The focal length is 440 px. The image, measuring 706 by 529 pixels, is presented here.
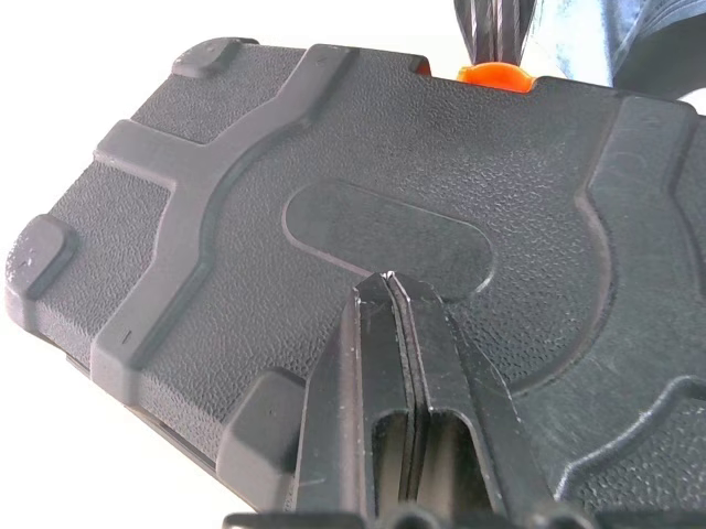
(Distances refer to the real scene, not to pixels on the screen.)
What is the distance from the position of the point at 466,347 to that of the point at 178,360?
78mm

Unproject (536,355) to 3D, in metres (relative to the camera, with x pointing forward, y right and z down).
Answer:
(0.101, 0.043, 0.021)

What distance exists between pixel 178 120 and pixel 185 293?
7.5 centimetres

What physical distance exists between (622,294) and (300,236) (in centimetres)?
9.0

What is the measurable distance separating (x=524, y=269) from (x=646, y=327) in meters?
0.03

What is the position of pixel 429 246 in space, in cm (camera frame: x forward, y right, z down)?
(12.2, 2.2, -0.5)

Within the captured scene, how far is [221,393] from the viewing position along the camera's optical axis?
4.43 inches

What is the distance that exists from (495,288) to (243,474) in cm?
7.8

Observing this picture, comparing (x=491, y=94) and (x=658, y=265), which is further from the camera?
(x=491, y=94)

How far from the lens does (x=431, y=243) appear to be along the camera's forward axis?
0.12 m

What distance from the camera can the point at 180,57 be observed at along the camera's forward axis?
0.17 m

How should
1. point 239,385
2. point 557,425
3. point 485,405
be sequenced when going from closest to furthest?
point 485,405 < point 557,425 < point 239,385

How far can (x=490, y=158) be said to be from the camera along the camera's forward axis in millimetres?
138

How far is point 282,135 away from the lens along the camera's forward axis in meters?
0.15

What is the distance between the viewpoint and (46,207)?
0.22 meters

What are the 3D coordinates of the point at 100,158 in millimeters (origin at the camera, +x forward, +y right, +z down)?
(161, -94, -40)

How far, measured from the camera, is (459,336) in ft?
0.24

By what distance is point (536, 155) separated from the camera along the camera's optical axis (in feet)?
0.45

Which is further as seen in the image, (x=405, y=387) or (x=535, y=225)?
(x=535, y=225)

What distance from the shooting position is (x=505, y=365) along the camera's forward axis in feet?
0.33

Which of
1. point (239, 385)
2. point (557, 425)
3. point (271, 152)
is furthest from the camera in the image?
point (271, 152)

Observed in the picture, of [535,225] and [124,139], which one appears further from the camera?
[124,139]

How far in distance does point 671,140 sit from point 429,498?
0.13 m
